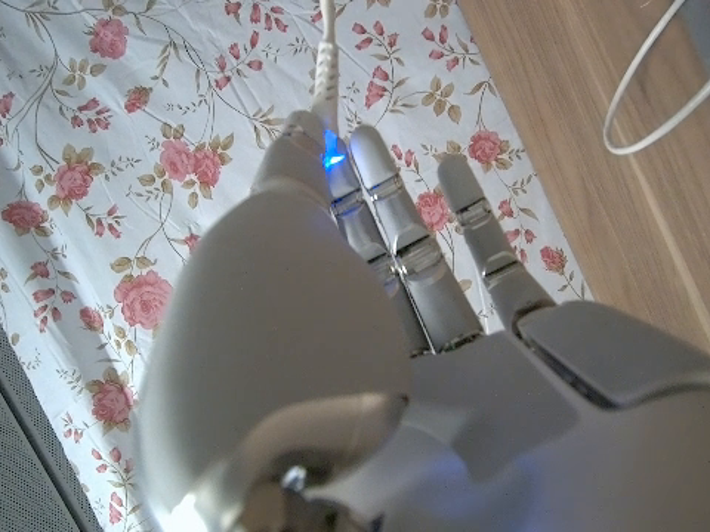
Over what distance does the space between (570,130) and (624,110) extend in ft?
0.258

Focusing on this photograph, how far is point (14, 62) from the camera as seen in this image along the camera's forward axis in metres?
0.543

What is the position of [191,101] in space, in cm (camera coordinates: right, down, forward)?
(-25.1, -23.3, 52.2)

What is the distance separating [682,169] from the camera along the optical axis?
0.275 metres

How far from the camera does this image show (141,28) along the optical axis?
532mm

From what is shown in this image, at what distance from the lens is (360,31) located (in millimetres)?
501

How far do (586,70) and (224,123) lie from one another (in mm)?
472

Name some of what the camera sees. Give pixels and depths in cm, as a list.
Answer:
- floral backdrop (77,178): 52.4 cm

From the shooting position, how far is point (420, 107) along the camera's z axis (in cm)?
49.5

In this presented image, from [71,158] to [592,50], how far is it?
697 millimetres

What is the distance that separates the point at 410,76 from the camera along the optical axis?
1.626 feet

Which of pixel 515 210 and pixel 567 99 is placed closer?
pixel 567 99

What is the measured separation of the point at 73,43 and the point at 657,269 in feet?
2.821

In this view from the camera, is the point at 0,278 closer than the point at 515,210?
No

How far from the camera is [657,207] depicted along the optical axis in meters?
0.315

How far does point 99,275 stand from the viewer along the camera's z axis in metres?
0.515

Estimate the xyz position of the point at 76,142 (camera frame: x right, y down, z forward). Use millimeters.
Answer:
(-431, -176, 530)

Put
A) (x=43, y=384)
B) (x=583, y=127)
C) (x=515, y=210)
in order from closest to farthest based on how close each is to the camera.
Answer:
(x=583, y=127) → (x=515, y=210) → (x=43, y=384)
